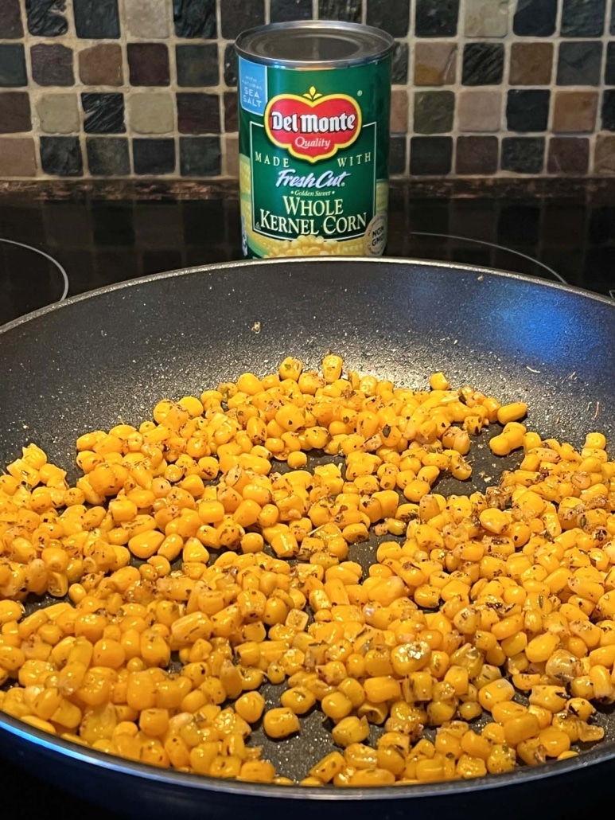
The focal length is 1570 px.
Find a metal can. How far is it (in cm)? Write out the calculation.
Location: (314, 138)
Edges: (313, 253), (314, 21)
Size in the image = sqrt((314 - 313)**2 + (253 - 21)**2) = 232 px
Physical size ~ 10.9 cm
Depth = focal length * physical size / size in the image = 1570 * 10.9 / 232 = 73.8 cm
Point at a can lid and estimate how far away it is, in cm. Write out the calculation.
Location: (314, 44)
Edges: (235, 44), (395, 44)
Size in the image = 395 - 235 = 160 px
Physical size ~ 7.6 cm
Depth = focal length * physical size / size in the image = 1570 * 7.6 / 160 = 74.6 cm
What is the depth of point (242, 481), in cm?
69.9
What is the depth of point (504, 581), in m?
0.645
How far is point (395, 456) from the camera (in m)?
0.722
